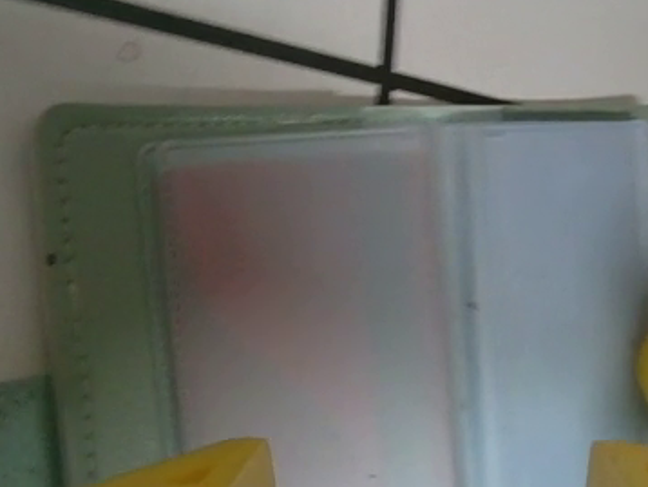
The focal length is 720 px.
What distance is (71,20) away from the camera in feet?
0.377

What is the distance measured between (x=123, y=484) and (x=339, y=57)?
3.50 inches

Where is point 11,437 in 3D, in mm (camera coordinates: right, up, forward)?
(-44, -28, 110)

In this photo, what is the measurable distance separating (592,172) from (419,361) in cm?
6.9

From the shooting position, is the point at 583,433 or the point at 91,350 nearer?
the point at 91,350

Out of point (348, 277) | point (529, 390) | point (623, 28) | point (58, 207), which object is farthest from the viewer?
point (623, 28)

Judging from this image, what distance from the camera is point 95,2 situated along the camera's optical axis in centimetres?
11.7

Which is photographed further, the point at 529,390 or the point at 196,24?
the point at 529,390

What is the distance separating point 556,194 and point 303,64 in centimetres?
6.9

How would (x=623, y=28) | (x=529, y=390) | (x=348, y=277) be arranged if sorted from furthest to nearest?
(x=623, y=28), (x=529, y=390), (x=348, y=277)

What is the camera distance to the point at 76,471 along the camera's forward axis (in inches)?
4.43

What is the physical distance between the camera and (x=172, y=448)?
0.390 feet

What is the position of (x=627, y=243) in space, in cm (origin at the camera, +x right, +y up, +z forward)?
(8.0, 0.0, 18.0)

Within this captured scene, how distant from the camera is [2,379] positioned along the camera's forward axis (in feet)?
0.369

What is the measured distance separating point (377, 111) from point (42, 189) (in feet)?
0.212

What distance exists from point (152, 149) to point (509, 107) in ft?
0.279

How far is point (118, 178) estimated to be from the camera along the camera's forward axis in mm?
115

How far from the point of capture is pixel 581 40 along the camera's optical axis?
7.06 inches

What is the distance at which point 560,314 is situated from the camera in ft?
0.548

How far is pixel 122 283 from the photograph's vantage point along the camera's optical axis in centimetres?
11.6

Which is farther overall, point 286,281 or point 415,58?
point 415,58

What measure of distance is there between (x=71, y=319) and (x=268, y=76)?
2.11 inches

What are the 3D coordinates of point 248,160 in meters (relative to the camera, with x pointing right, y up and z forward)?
(-0.012, 0.014, 0.125)
